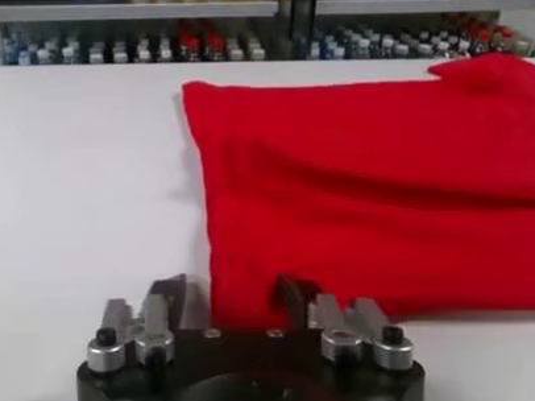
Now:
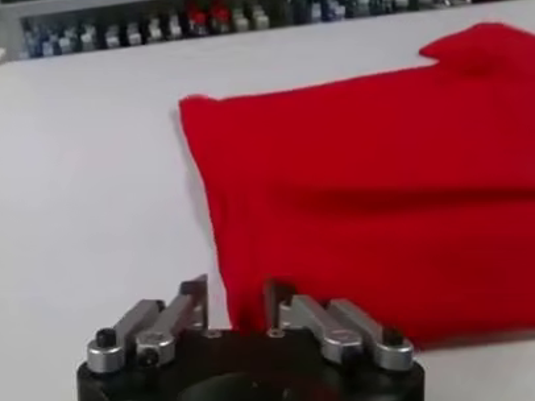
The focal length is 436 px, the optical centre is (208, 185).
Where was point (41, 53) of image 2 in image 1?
[16, 62]
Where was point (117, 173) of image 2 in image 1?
[72, 234]
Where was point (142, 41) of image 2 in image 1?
[129, 60]
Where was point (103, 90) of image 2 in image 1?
[71, 112]
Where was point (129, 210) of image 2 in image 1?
[81, 299]
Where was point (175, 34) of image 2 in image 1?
[165, 57]
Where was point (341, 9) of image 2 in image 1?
[340, 50]
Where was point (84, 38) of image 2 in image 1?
[66, 52]
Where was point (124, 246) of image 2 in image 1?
[63, 368]
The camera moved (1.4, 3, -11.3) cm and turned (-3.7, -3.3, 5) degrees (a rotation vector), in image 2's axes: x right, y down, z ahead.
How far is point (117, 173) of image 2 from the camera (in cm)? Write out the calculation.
In image 1: (72, 234)
Lens distortion: small
Without the rotation = (72, 234) rotated by (3.7, 3.3, -5) degrees = (103, 215)
Shift in y = 215 - 173 = 42 px
Pixels from centre = 215 - 185 = 30 px
Depth = (focal length * move down - pixels from centre * move ahead) / shift = (436 * 3 - 30 * (-11.3)) / 42 = (1308 - (-339)) / 42 = 1647 / 42 = 39.2 cm
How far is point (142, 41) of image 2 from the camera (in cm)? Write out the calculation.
In image 1: (129, 60)
Lens distortion: small
Without the rotation = (129, 60) rotated by (3.7, 3.3, -5) degrees = (141, 37)
Shift in y = 37 - 41 = -4 px, too small to triangulate
Depth by eye ≈ 145.0 cm
